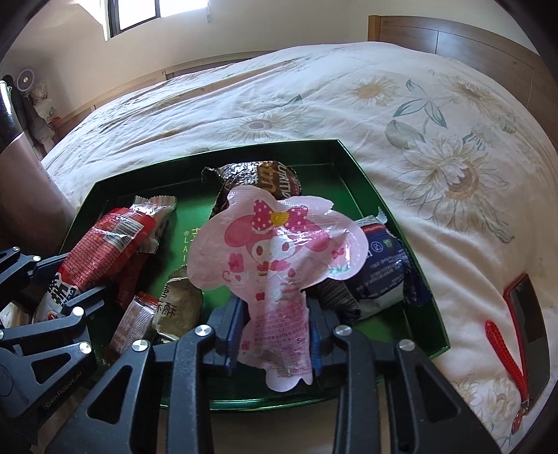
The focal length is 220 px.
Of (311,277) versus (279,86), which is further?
(279,86)

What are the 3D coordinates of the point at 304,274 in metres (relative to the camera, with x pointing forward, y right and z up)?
(0.102, 0.015, -0.020)

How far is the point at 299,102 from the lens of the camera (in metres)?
0.33

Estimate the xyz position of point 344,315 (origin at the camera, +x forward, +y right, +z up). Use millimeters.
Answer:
(108, 40, -45)

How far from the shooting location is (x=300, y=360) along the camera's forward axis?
87 millimetres

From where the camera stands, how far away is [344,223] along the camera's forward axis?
11.1 centimetres

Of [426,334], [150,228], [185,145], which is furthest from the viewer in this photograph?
[185,145]

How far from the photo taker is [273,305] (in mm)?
99

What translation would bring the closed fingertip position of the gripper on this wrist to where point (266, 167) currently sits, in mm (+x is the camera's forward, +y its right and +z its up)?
(21, -6, 84)

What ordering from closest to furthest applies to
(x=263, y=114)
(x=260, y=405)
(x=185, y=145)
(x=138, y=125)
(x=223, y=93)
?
(x=260, y=405) → (x=185, y=145) → (x=263, y=114) → (x=138, y=125) → (x=223, y=93)

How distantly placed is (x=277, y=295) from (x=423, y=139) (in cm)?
24.2

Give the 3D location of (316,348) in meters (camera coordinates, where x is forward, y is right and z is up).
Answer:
(0.073, 0.016, -0.044)

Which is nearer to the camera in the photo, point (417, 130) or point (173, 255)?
point (173, 255)

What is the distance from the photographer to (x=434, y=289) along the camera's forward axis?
0.419 ft

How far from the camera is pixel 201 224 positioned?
0.18 meters

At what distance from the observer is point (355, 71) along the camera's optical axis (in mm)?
300

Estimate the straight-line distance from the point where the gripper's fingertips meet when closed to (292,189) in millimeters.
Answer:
73

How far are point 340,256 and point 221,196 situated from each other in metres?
0.09

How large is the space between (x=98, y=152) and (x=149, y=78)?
1624 millimetres

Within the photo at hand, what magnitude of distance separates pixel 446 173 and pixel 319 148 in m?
0.14

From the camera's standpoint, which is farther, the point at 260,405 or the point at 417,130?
the point at 417,130

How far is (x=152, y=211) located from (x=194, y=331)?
0.14 metres

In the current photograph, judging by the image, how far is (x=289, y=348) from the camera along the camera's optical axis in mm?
91

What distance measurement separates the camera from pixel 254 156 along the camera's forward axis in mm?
217

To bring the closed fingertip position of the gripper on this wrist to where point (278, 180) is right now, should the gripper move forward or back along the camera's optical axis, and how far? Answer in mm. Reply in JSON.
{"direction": "forward", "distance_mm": 19}

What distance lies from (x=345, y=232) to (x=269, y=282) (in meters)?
0.05

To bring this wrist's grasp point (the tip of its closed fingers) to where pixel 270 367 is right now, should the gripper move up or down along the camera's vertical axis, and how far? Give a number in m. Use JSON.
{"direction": "down", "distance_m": 0.028}
